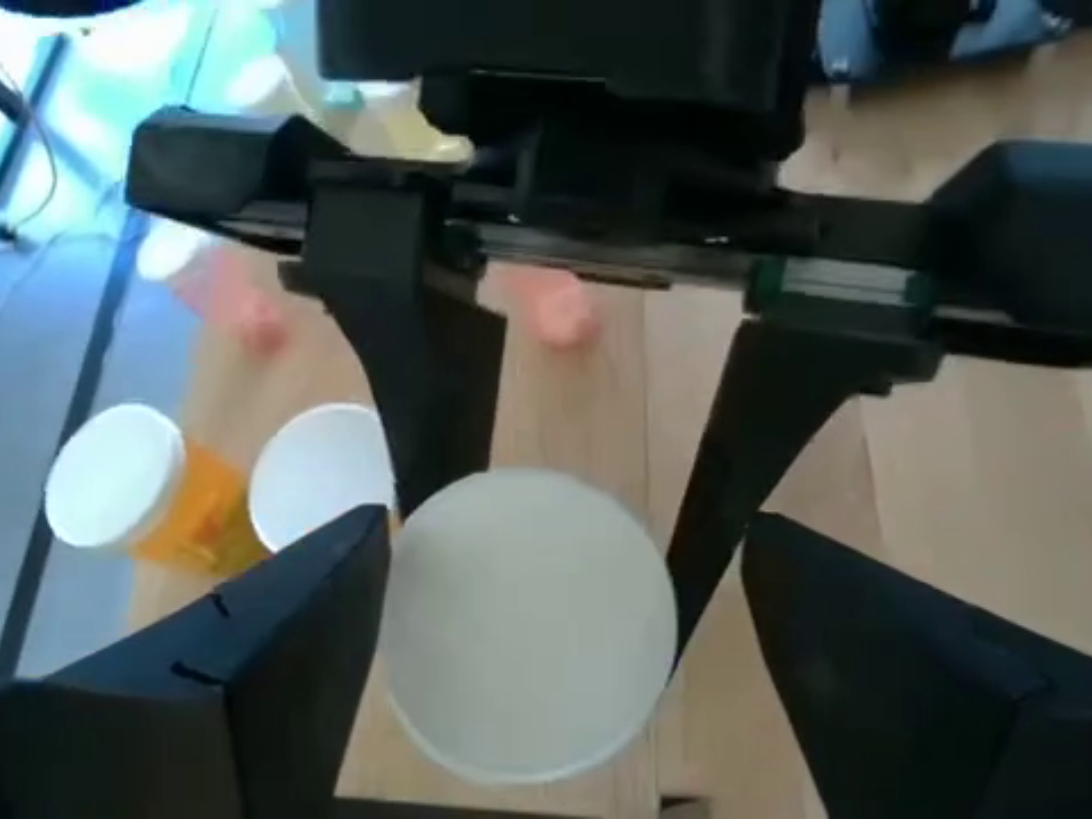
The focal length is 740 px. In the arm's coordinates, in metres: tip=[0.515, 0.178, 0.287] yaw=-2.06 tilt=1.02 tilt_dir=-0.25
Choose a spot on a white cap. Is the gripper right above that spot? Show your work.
White cap: at (114, 478)
Spot straight below the gripper: (591, 577)
Gap right in the image ≈ -0.159 m
Gap up in the image ≈ 0.071 m
Image right, in the arm's axes = (cos(yaw), sin(yaw)) = (cos(-2.06), sin(-2.06)) = (-0.470, -0.883)
Image up, in the arm's axes = (-sin(yaw), cos(yaw)) = (0.883, -0.470)
Move = gap right * image right + gap up * image up = -0.159 * (-0.470, -0.883) + 0.071 * (0.883, -0.470) = (0.137, 0.107) m
Goal = tip + move = (0.515, 0.178) + (0.137, 0.107) = (0.652, 0.285) m
Distance to move = sqrt(0.137^2 + 0.107^2) = 0.174 m
Lined up (within 0.02 m)? 0.174 >= 0.02, so no
